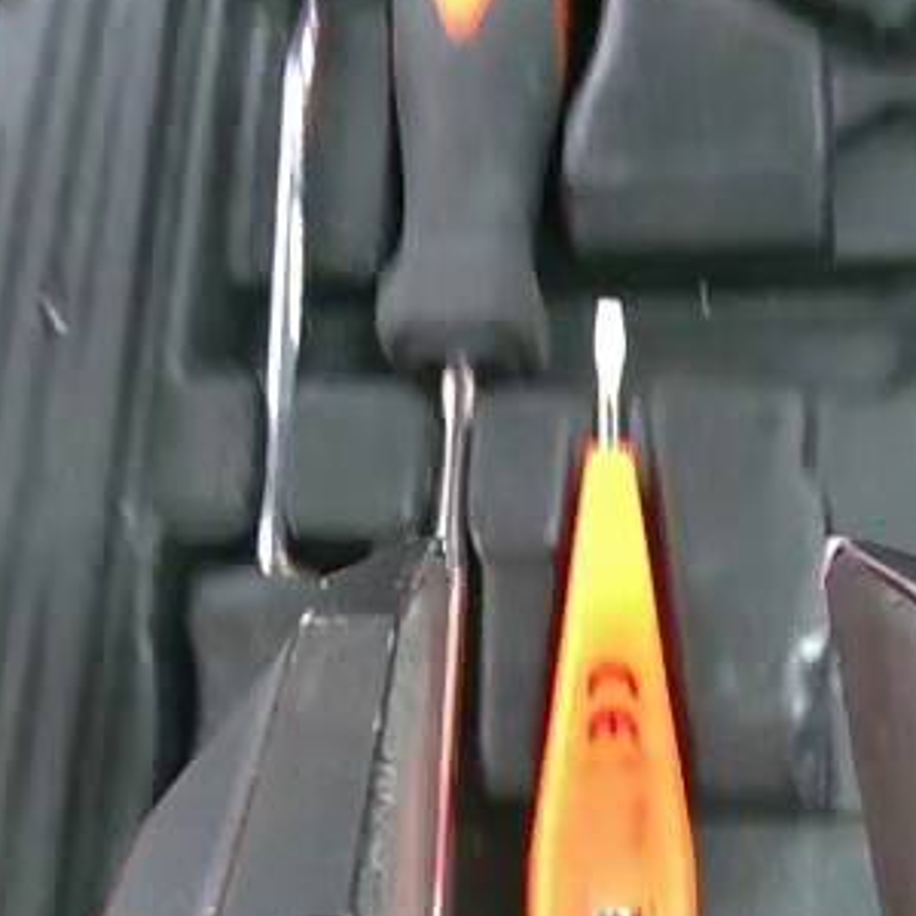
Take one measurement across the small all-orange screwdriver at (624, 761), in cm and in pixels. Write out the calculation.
Real size ≈ 1.5 cm
Edges: (541, 761), (682, 761)
Size in the image = 682 - 541 = 141 px
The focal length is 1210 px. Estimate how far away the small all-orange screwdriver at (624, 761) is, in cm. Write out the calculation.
Depth = focal length × real size / size in the image = 1210 × 1.5 / 141 = 12.9 cm
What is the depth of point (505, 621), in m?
0.142
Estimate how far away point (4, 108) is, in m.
0.168
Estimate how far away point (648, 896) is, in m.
0.123
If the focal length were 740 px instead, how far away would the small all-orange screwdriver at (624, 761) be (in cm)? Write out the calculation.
Depth = focal length × real size / size in the image = 740 × 1.5 / 141 = 7.9 cm
